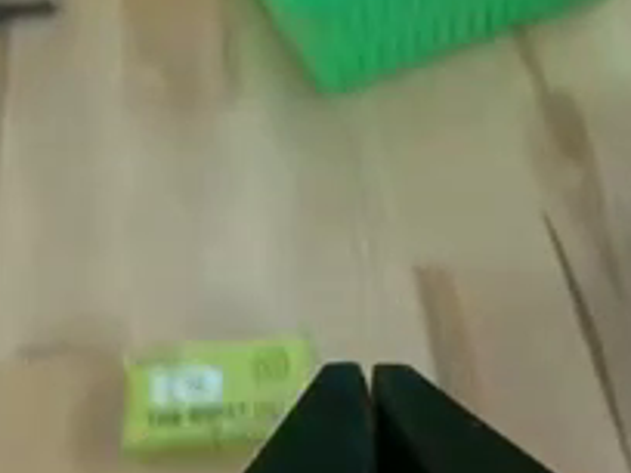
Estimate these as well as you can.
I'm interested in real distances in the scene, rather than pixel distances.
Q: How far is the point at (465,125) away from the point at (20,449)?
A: Approximately 17.7 centimetres.
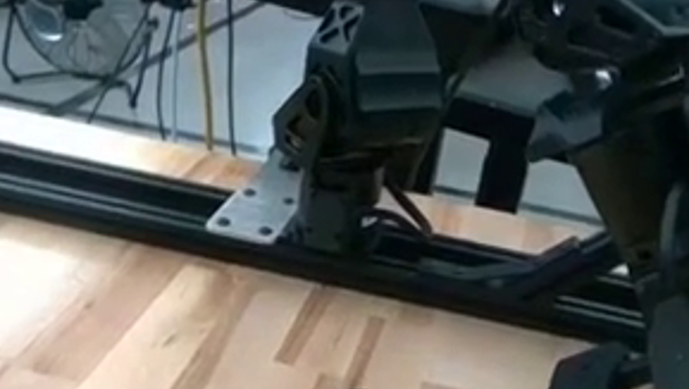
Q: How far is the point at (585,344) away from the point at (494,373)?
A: Approximately 8.4 centimetres.
